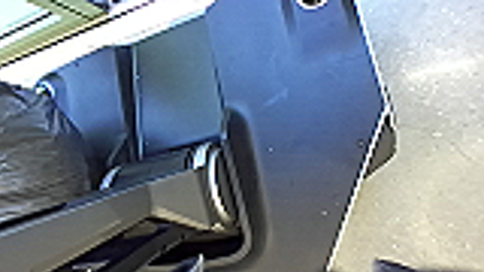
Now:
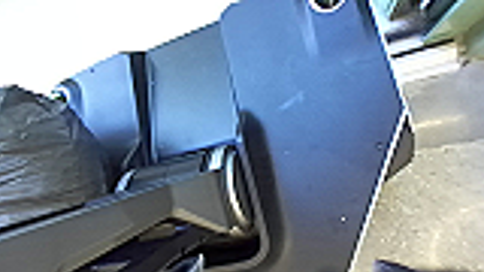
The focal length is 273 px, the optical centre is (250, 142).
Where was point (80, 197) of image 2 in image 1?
[62, 192]
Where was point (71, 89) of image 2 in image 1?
[55, 83]
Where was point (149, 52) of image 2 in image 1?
[134, 46]
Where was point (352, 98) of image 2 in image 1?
[335, 95]
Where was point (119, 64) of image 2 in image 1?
[103, 59]
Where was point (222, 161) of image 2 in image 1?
[205, 158]
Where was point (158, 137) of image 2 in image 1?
[144, 133]
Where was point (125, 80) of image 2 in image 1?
[110, 74]
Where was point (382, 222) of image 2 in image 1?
[366, 215]
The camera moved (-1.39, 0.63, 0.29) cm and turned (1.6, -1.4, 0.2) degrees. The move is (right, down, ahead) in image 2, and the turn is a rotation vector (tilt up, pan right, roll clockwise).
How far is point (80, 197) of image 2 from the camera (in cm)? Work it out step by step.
Same point in image 1: (62, 192)
Lens distortion: small
With the camera's turn undone = (62, 192) rotated by (-1.6, 1.4, -0.2) degrees = (71, 200)
Parallax in x = 71 − 80 = -9 px, too small to triangulate
Estimated depth ≈ 33.9 cm
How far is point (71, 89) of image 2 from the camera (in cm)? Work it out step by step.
Same point in image 1: (55, 83)
Lens distortion: small
With the camera's turn undone = (55, 83) rotated by (-1.6, 1.4, -0.2) degrees = (66, 93)
Parallax in x = 66 − 71 = -5 px, too small to triangulate
Estimated depth ≈ 57.3 cm
